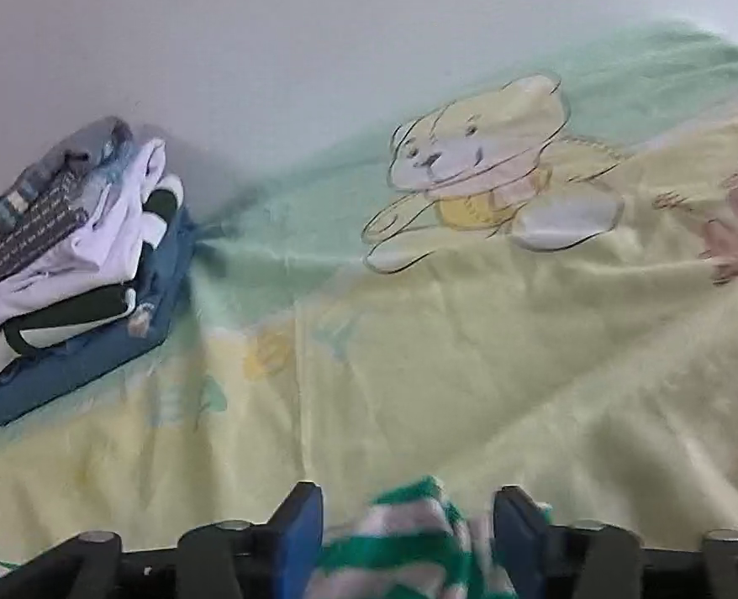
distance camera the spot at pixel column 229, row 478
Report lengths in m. 0.304 m
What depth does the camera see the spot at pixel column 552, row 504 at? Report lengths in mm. 204 mm
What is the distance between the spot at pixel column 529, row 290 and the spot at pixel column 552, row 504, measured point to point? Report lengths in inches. 4.8 in
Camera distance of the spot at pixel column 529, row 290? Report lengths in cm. 30.0 cm
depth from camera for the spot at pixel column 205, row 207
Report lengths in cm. 60.2 cm
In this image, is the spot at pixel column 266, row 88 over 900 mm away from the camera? no
